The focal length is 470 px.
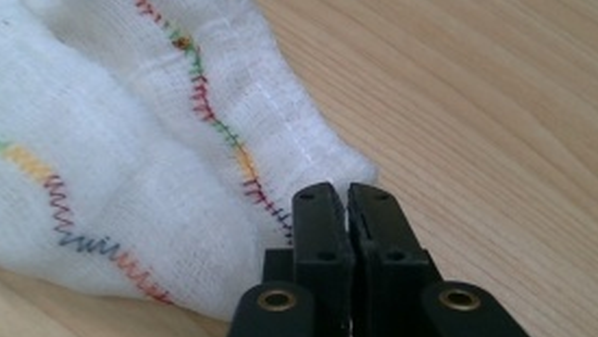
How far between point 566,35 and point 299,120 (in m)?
0.13

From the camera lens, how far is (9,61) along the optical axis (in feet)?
0.41

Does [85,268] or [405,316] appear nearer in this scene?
[405,316]

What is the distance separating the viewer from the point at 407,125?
151mm

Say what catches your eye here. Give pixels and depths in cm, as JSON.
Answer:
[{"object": "cloth", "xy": [3, 125], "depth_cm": 10.1}]

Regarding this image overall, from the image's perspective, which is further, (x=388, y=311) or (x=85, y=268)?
(x=85, y=268)

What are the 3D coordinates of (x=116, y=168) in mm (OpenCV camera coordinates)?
(-43, 0, 111)

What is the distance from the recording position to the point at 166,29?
13.6cm

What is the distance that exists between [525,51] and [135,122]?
0.467 ft

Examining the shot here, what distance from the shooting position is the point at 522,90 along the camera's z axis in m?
0.17

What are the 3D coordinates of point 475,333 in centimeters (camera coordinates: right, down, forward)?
(2.3, 2.1, 6.0)

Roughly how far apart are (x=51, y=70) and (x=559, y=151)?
0.16 m

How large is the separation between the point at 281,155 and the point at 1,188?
0.06m

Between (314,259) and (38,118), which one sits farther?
(38,118)

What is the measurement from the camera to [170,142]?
0.11 m

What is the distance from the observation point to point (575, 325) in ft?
0.41

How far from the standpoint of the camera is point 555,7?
0.637 feet

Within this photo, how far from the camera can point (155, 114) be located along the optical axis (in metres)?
0.12
